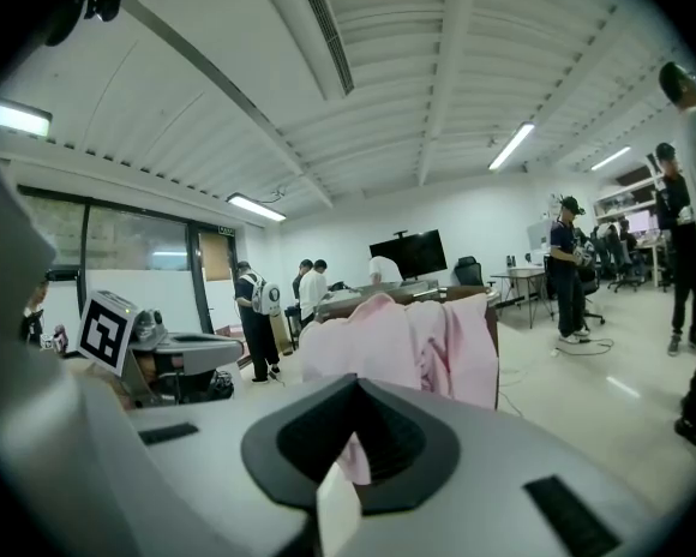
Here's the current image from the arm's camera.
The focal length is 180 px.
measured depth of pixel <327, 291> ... 230 cm
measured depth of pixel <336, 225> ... 366 cm
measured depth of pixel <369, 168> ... 279 cm
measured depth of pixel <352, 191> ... 352 cm
